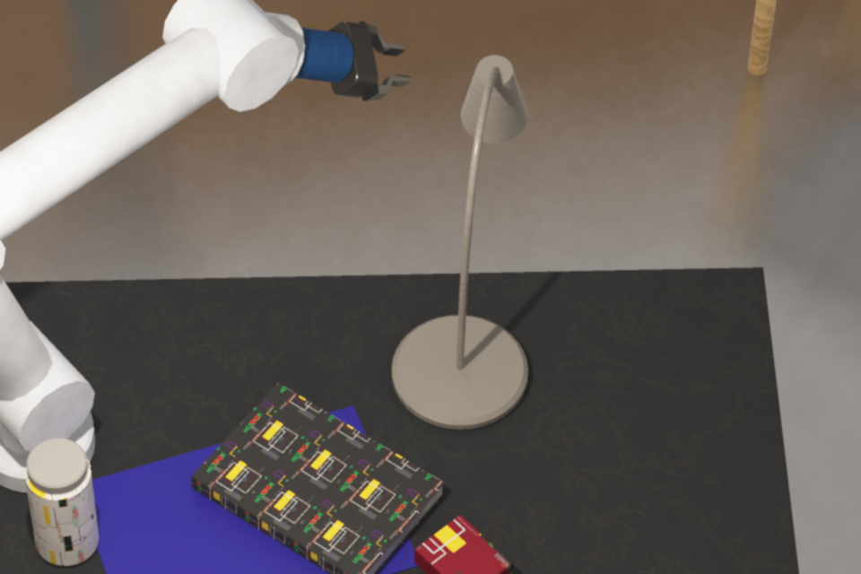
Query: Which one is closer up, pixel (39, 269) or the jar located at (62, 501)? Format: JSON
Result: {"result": "jar located at (62, 501)"}
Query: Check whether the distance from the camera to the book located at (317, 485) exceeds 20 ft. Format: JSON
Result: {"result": false}
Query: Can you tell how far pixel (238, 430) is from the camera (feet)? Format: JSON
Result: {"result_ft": 12.2}
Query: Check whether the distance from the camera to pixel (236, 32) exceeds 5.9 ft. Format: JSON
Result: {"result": true}
